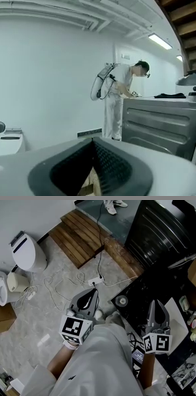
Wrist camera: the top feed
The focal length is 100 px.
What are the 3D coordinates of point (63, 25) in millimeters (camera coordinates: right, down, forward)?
(-669, -1435, 1641)

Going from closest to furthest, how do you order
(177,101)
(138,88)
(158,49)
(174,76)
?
(177,101) → (138,88) → (158,49) → (174,76)

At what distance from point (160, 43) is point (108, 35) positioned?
5.278 ft

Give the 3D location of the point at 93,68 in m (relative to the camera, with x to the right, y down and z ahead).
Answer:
(-0.081, -0.610, 2.041)

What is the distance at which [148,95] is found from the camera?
3.078 m

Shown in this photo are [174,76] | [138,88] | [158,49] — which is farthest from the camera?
[174,76]

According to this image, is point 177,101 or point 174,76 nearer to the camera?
point 177,101

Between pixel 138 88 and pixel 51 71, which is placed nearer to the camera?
pixel 51 71

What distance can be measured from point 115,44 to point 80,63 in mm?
1135

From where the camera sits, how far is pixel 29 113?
1.471 m

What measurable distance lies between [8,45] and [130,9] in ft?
7.346

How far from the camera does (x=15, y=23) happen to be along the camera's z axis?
3.896 ft

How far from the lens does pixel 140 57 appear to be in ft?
9.252

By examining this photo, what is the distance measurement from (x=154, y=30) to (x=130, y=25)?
87.1 cm

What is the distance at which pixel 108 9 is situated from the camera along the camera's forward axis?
1392mm

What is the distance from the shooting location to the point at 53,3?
107.3cm

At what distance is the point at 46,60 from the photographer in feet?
5.108

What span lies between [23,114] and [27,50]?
1082 millimetres

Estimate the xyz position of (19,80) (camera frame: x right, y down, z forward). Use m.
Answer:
(-1.262, -0.268, 1.362)

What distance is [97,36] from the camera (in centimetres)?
203.9

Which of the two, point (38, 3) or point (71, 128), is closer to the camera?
point (38, 3)

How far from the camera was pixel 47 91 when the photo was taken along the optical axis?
1613mm

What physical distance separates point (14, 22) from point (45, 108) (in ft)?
5.490
